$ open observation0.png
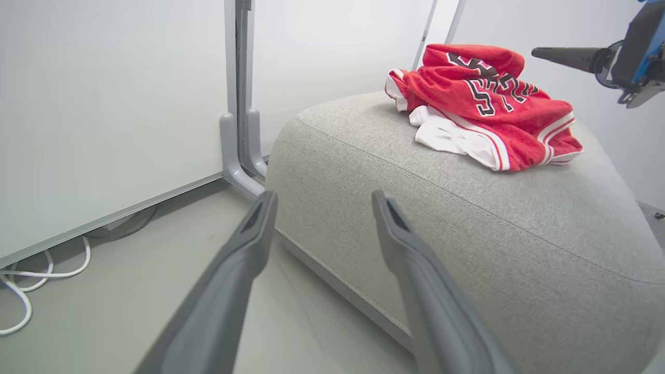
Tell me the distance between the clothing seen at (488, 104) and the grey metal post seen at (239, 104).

0.555 m

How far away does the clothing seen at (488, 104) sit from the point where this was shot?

0.341 m

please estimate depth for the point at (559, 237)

0.245 m

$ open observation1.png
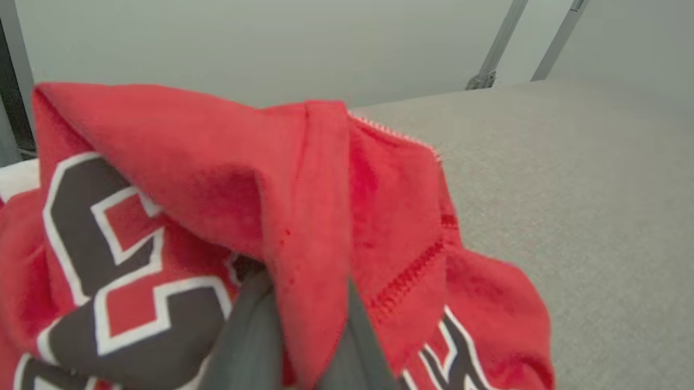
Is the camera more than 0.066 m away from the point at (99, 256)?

Yes

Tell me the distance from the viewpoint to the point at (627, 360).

0.216 m

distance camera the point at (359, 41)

0.738 m

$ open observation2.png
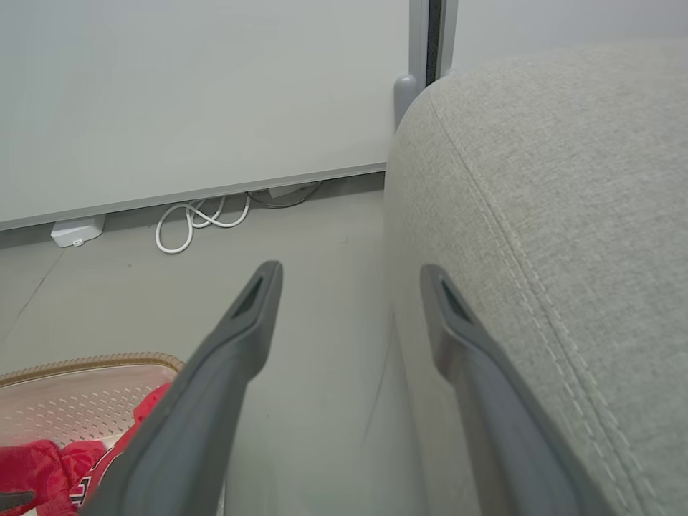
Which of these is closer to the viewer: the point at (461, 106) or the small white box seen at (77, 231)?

The point at (461, 106)

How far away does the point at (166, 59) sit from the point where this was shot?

0.523 m

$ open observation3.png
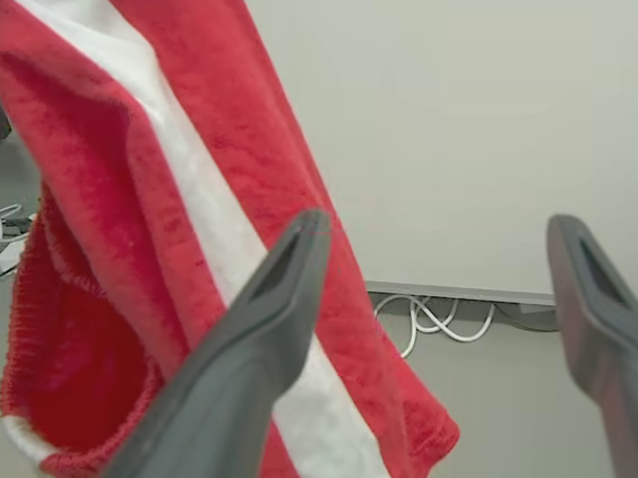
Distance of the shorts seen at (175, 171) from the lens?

0.140 m

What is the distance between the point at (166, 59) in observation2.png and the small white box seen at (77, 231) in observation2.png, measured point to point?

0.433 m

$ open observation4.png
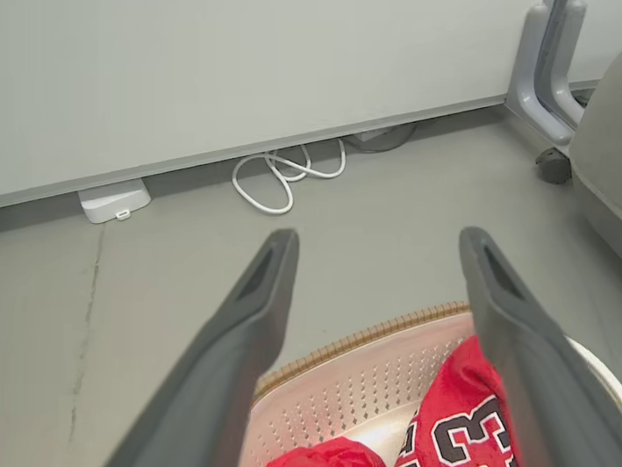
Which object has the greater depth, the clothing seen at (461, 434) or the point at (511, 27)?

The point at (511, 27)

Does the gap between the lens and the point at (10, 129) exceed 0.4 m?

Yes

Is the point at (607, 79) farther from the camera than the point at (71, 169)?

No

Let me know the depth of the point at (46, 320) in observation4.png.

0.605 m

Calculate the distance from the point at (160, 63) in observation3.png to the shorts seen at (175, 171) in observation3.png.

0.035 m

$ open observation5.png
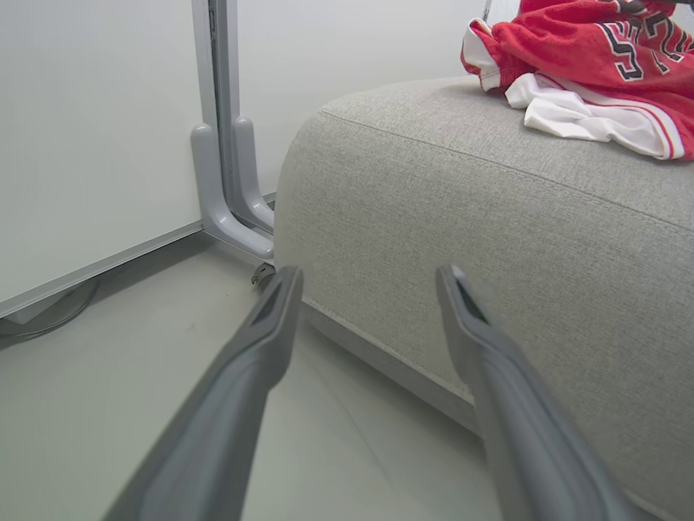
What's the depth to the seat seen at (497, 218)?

0.258 m

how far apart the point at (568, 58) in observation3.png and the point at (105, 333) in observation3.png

0.592 m

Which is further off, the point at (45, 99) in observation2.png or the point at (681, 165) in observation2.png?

The point at (45, 99) in observation2.png

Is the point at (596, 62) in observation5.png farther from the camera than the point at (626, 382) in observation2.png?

Yes

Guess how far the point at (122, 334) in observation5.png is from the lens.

0.525 m

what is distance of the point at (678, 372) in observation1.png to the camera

0.219 m

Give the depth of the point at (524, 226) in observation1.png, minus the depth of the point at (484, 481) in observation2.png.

0.227 m

